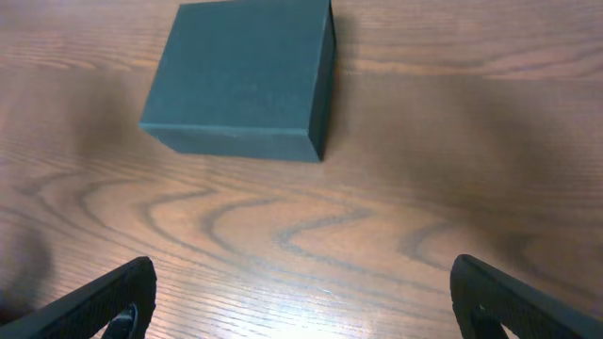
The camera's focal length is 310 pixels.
Q1. What depth does the camera see the point at column 237, row 232 at? Give it in centimetres.
A1. 36.3

Q2. Distance of the point at column 501, row 284 relative to the point at column 97, row 246? Give it in centimetres.
A2. 45.7

Q3. Can you tell how far the point at column 97, row 246 is from the camera? Give it in centimetres.
A3. 39.7

